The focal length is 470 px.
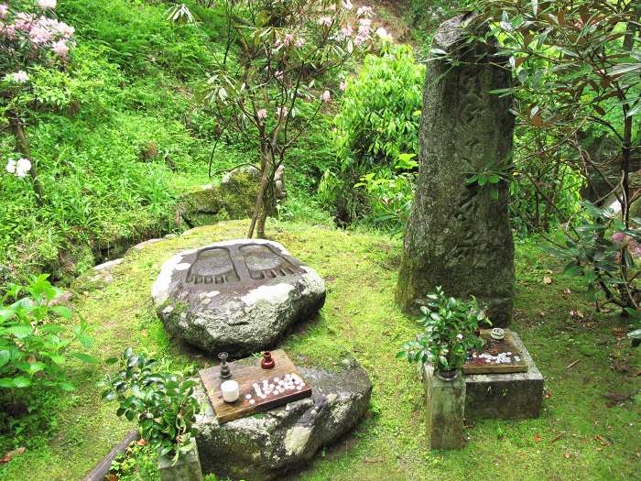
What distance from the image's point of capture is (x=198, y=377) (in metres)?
3.12

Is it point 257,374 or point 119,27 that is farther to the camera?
point 119,27

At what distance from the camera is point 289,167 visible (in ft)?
26.5

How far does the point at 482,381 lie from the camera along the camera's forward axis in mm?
2967

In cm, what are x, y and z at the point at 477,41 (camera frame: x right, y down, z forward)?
(108, -137, 324)

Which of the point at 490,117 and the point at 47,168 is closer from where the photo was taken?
the point at 490,117

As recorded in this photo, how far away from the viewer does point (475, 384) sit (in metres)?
2.98

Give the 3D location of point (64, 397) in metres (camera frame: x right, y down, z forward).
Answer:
(-1.71, 1.05, 3.15)

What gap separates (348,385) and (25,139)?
388 centimetres

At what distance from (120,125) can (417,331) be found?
5125 millimetres

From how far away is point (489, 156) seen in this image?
3.44m

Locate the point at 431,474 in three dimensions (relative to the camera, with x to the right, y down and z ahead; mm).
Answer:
(648, 1361, 2740)

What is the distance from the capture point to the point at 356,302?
4281 millimetres

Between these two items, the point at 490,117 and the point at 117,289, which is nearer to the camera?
the point at 490,117

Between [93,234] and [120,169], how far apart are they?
1.23 m

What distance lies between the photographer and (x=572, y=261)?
312 cm

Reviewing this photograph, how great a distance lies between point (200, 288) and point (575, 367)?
283 centimetres

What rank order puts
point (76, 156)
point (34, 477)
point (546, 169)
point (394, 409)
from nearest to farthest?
point (34, 477), point (394, 409), point (546, 169), point (76, 156)

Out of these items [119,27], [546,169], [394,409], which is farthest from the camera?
[119,27]

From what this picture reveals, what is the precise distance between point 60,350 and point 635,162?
607cm

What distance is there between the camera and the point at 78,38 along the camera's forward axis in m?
7.59

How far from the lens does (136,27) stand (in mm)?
8508

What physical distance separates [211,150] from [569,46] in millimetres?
5626
